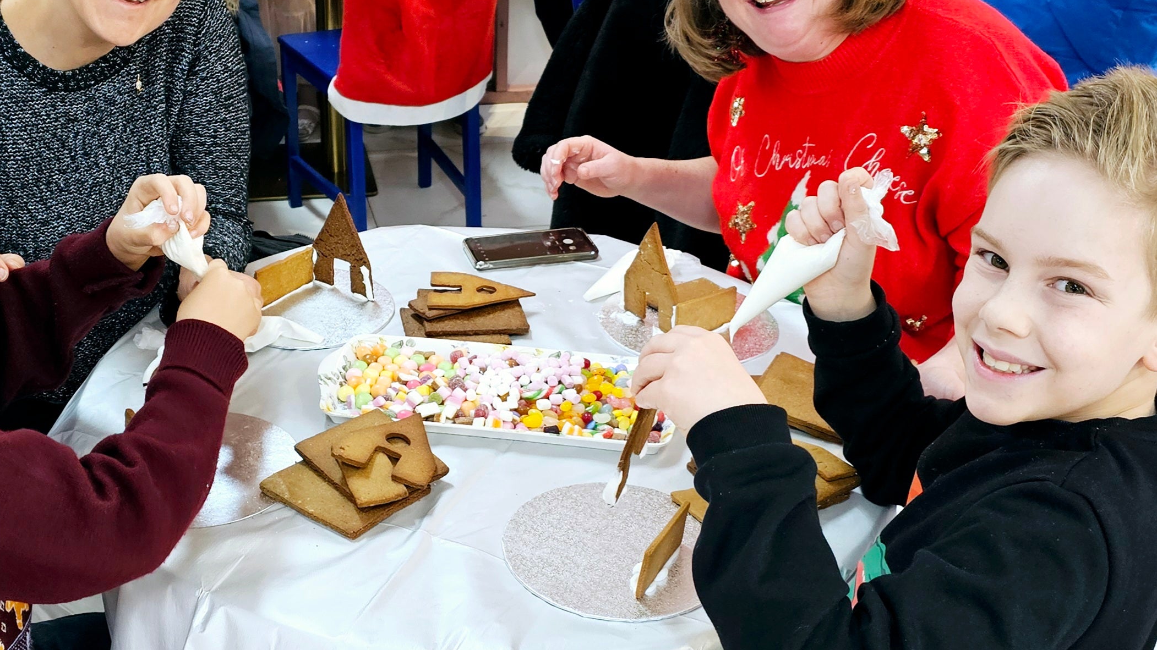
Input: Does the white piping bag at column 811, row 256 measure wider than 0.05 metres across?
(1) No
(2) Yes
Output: (2)
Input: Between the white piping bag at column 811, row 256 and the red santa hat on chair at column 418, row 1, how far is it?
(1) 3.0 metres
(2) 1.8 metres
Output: (2)
